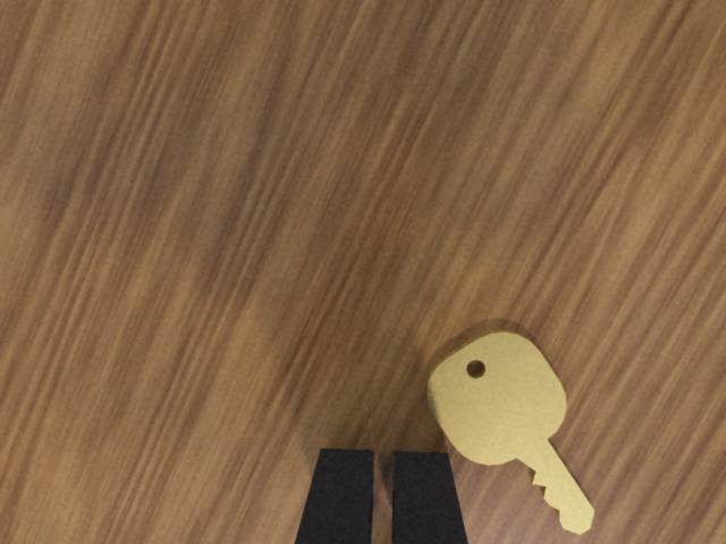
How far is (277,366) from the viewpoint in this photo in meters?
0.136

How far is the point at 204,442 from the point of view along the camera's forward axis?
14.0 cm

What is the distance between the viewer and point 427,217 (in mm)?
129

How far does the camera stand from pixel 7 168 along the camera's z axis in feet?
0.443

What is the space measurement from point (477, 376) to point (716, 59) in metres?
0.079

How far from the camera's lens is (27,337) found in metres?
0.140

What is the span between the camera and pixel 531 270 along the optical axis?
5.09 inches

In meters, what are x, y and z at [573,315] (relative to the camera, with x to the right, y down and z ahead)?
(0.044, 0.009, 0.130)

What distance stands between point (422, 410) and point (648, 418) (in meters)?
0.048

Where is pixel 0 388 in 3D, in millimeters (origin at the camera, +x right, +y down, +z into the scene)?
(-84, 27, 142)

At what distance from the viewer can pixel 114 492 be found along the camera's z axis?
0.469 feet

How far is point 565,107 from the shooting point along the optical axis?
4.91 inches

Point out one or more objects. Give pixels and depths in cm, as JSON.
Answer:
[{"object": "key", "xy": [508, 415], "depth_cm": 13.1}]
